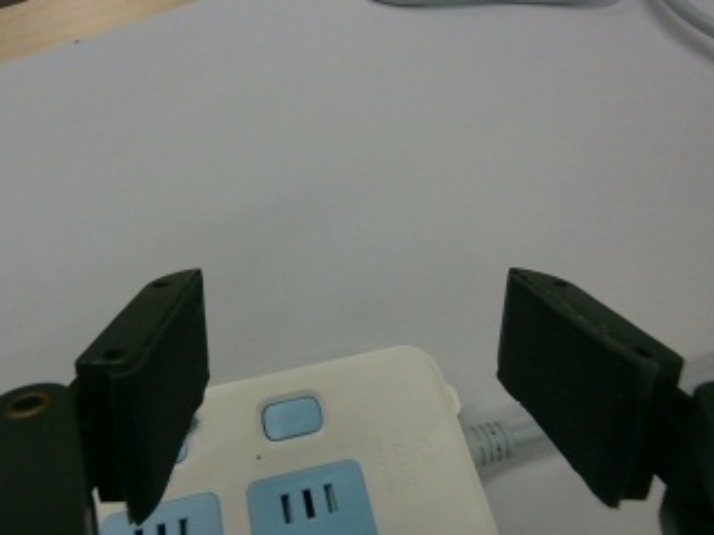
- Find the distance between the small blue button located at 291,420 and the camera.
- 0.149 m.
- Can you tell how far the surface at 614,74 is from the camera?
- 0.286 m.
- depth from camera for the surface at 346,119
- 0.256 m.
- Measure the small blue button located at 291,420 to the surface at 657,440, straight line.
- 0.101 m.
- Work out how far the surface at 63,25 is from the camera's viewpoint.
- 0.314 m.
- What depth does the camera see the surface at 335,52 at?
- 0.286 m.
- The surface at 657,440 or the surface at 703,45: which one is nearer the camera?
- The surface at 657,440.
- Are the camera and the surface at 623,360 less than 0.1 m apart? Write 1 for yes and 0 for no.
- 1
